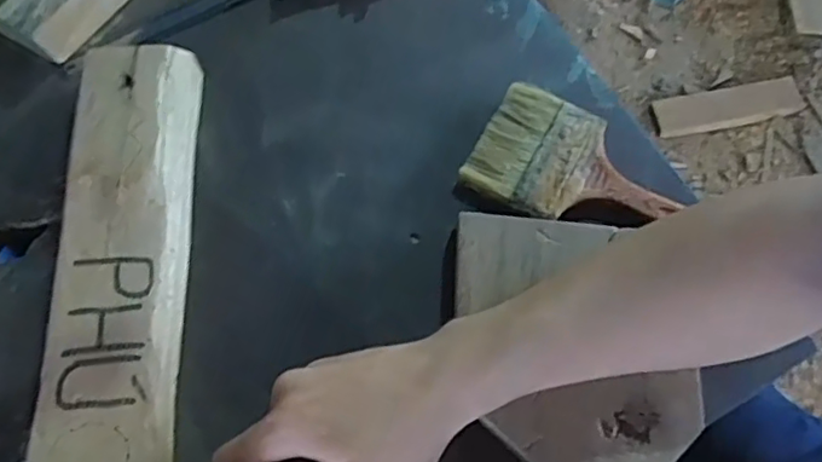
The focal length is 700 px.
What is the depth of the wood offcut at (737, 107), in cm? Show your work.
Endpoints: (655, 122), (801, 95)
Real span ~ 29.9 cm
Span in the image = sqrt((801 - 655)**2 + (122 - 95)**2) = 148 px
Distance from the camera = focal length * real span / span in the image = 700 * 29.9 / 148 = 141.4 cm
